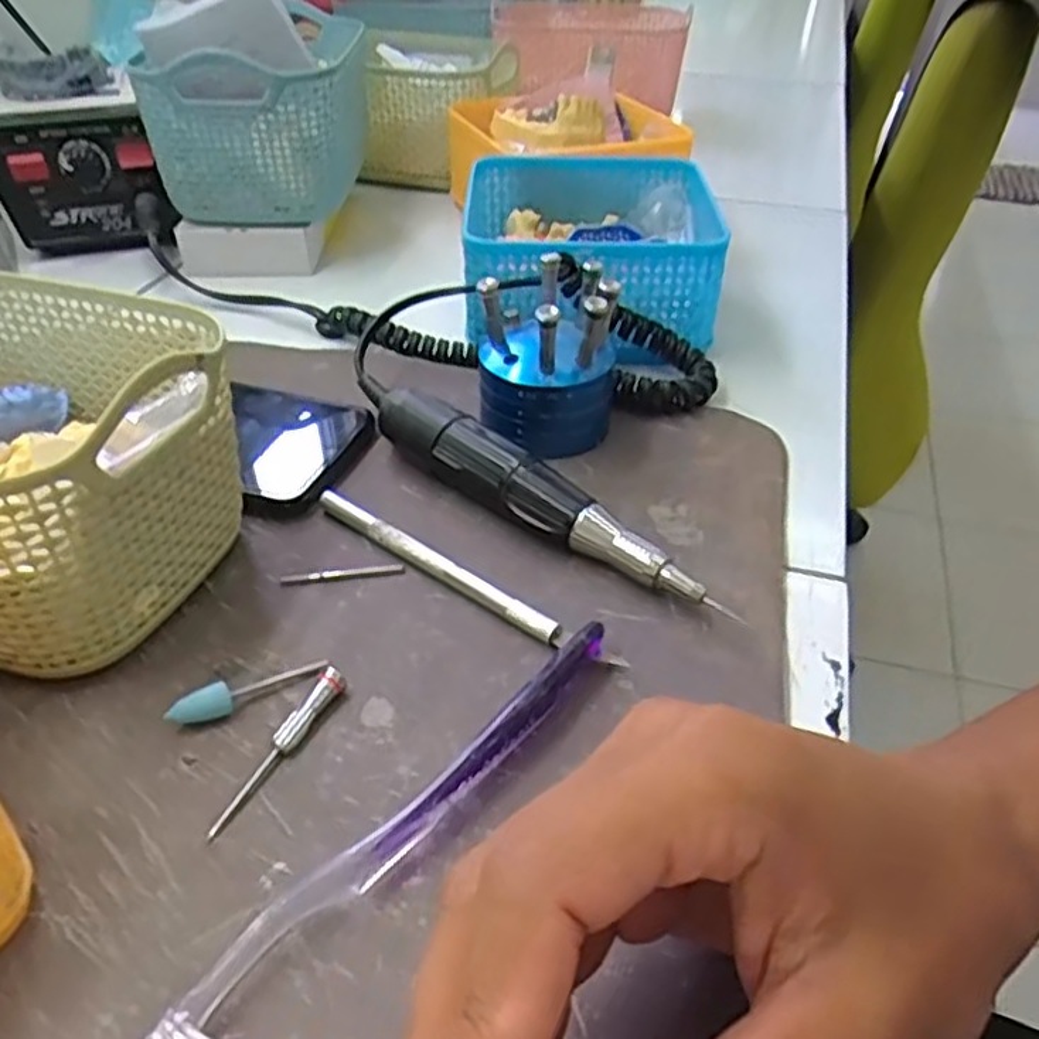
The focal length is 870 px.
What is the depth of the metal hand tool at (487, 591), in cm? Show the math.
Edges: (321, 497), (617, 669)
True size across the line of sight ≈ 12.3 cm
Size in the image = √((617 - 321)² + (669 - 497)²) = 342 px
Distance = focal length · true size / size in the image = 870 · 12.3 / 342 = 31.3 cm
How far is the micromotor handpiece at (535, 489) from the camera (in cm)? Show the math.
Edges: (383, 395), (736, 619)
True size across the line of sight ≈ 15.9 cm
Size in the image = √((736 - 383)² + (619 - 395)²) = 418 px
Distance = focal length · true size / size in the image = 870 · 15.9 / 418 = 33.1 cm
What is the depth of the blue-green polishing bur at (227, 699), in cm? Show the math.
Edges: (176, 724), (320, 661)
True size across the line of sight ≈ 4.9 cm
Size in the image = √((320 - 176)² + (724 - 661)²) = 157 px
Distance = focal length · true size / size in the image = 870 · 4.9 / 157 = 27.2 cm
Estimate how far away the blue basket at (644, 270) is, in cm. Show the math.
Edges: (462, 253), (728, 253)
True size across the line of sight ≈ 14.6 cm
Size in the image = 728 - 462 = 266 px
Distance = focal length · true size / size in the image = 870 · 14.6 / 266 = 47.8 cm
